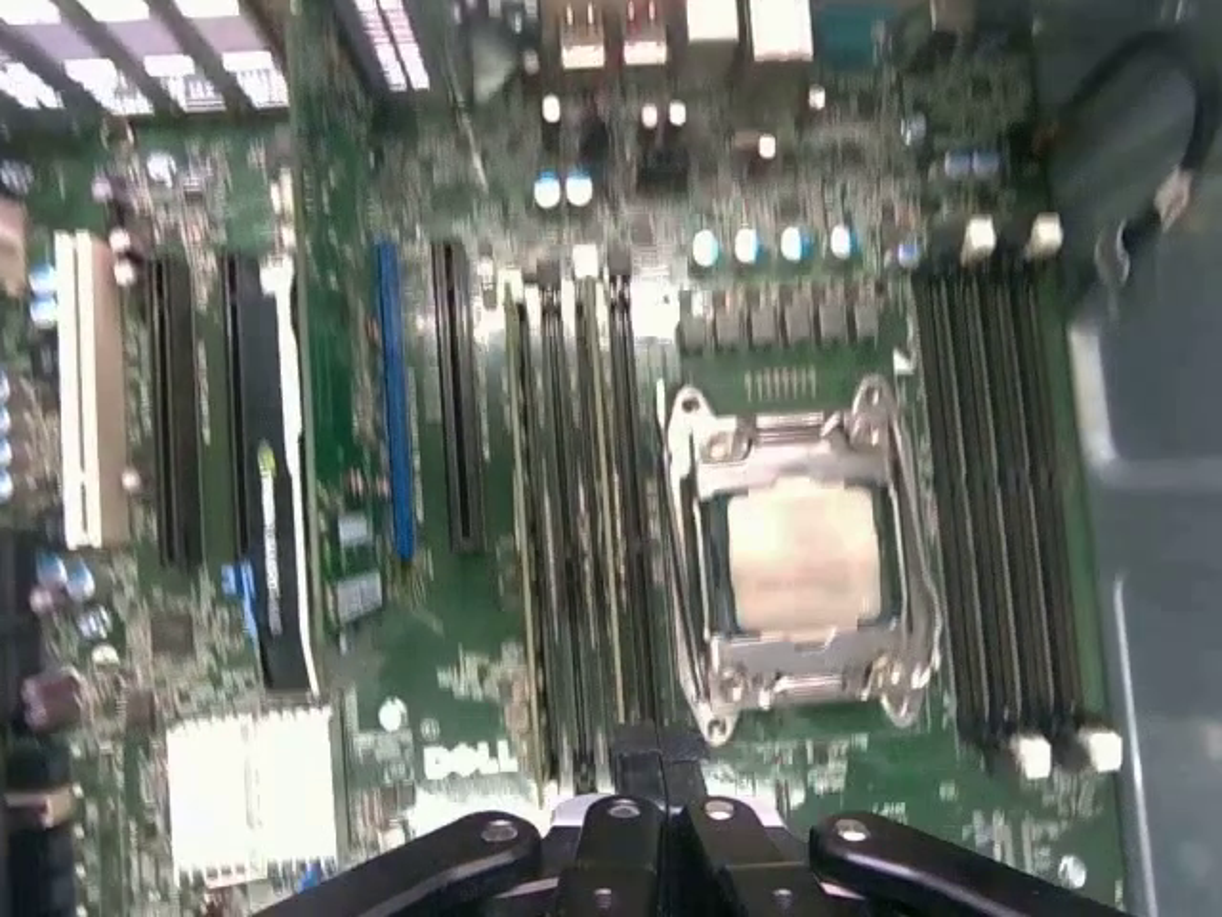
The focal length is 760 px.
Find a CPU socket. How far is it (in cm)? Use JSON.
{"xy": [804, 597], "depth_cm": 21.7}
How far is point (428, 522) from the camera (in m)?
0.220
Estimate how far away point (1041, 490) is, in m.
0.225
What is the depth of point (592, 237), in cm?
22.7
